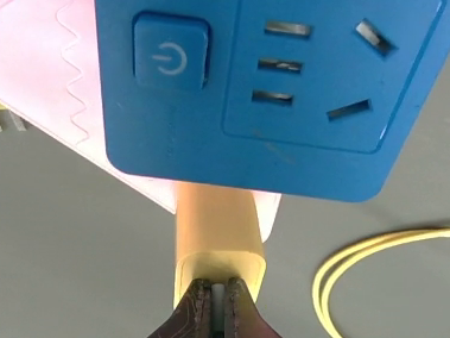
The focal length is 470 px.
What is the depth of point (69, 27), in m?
0.114
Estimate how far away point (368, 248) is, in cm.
22.0
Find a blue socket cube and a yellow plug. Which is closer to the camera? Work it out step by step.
Blue socket cube: pixel (299, 58), depth ≈ 7.5 cm
Yellow plug: pixel (220, 237), depth ≈ 14.1 cm
Compare the depths: 7.5 < 14.1
Closer to the camera: blue socket cube
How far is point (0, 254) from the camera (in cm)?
31.5
